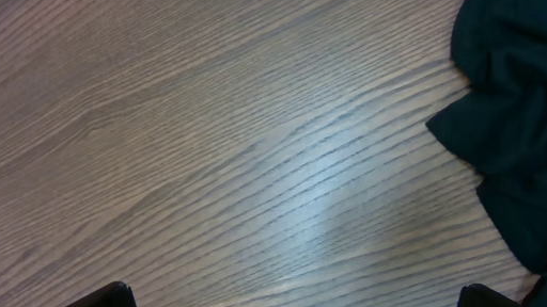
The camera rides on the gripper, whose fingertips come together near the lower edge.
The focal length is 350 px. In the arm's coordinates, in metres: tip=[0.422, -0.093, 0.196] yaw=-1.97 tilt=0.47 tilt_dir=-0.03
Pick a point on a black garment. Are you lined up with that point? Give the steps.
Black garment: pixel (541, 127)
Where the gripper would land: (339, 216)
Gap right in the picture ≈ 0.143 m
Gap up in the picture ≈ 0.070 m
Picture right, in the arm's axes = (cos(yaw), sin(yaw)) = (cos(-1.97), sin(-1.97)) = (-0.389, -0.921)
Picture up, in the arm's axes = (-sin(yaw), cos(yaw)) = (0.921, -0.389)
Move = gap right · picture right + gap up · picture up = 0.143 · (-0.389, -0.921) + 0.070 · (0.921, -0.389) = (0.009, -0.159) m
Goal = tip + move = (0.422, -0.093) + (0.009, -0.159) = (0.431, -0.252) m
Length of the move = √(0.009² + (-0.159)²) = 0.159 m
Lined up (within 0.02 m)? 0.159 ≥ 0.02, so no
